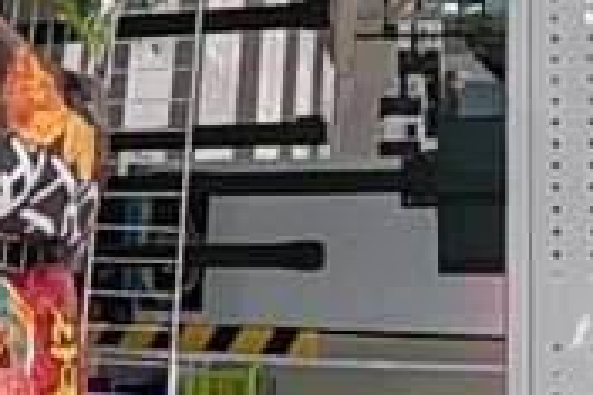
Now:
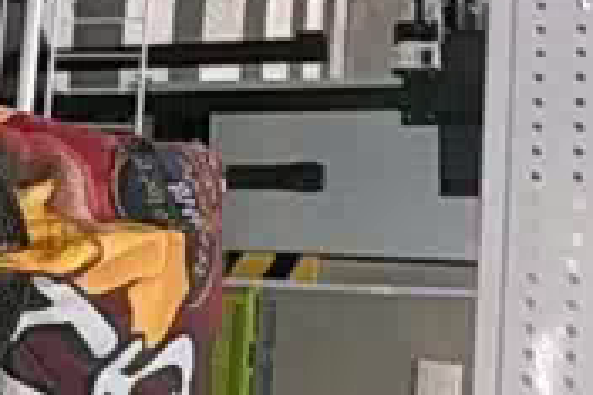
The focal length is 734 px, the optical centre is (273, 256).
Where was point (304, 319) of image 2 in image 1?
[304, 394]
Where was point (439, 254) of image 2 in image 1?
[439, 329]
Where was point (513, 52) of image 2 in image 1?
[530, 163]
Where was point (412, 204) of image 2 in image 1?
[410, 282]
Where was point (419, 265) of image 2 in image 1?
[416, 339]
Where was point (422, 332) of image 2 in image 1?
out of view
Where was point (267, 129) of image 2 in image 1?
[265, 208]
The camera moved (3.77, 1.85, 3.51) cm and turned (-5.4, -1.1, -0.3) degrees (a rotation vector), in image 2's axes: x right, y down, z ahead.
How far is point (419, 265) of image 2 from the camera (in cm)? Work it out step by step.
Same point in image 1: (416, 339)
Lens distortion: small
Corrected for the turn = (416, 339) rotated by (5.4, 1.1, 0.3) degrees = (429, 270)
Shift in x = 429 - 419 = 10 px
Pixels from centre = 429 - 273 = 156 px
Depth = (focal length · move right - pixels from centre · move ahead) / shift = (734 · 3.77 - 156 · 3.51) / 10 = (2767.18 - 547.56) / 10 = 2219.62 / 10 = 222.0 cm
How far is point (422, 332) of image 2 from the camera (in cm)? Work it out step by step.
Same point in image 1: out of view, so can't triangulate
Depth by eye ≈ 210.5 cm
